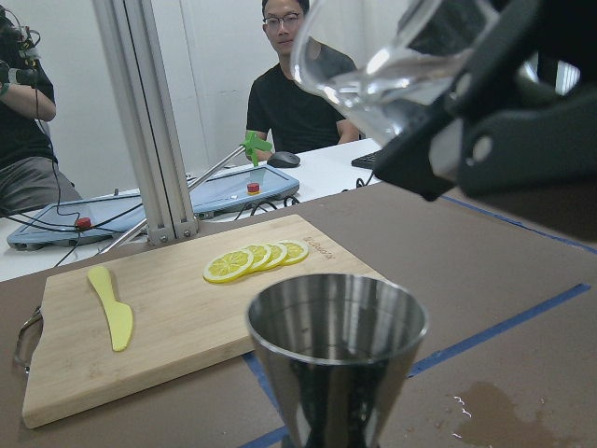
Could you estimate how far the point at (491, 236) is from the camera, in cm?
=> Approx. 55 centimetres
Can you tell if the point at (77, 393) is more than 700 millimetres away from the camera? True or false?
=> False
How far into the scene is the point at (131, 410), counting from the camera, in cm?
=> Approx. 33 centimetres
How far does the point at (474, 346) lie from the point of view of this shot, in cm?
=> Approx. 36 centimetres
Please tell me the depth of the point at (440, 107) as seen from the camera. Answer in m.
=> Approx. 0.10 metres
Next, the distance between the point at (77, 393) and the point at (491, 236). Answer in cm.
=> Approx. 48 centimetres
